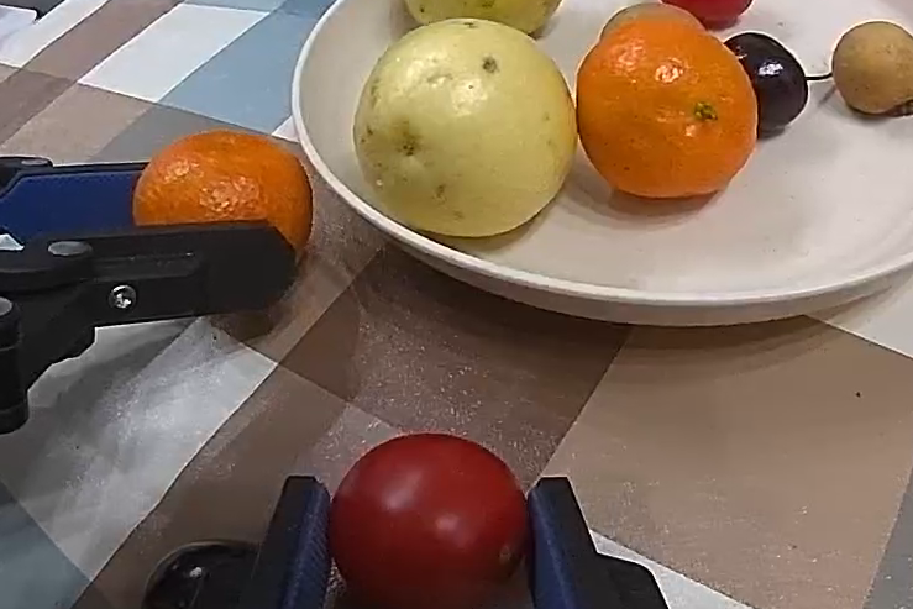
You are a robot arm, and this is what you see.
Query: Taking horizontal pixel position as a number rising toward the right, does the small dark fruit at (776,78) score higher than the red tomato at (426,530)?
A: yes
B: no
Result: A
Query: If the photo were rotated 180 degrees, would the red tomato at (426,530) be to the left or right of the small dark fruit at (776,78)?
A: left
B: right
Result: B
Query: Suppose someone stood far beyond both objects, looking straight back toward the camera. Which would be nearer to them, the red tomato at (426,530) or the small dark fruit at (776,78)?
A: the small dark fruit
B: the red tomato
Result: A
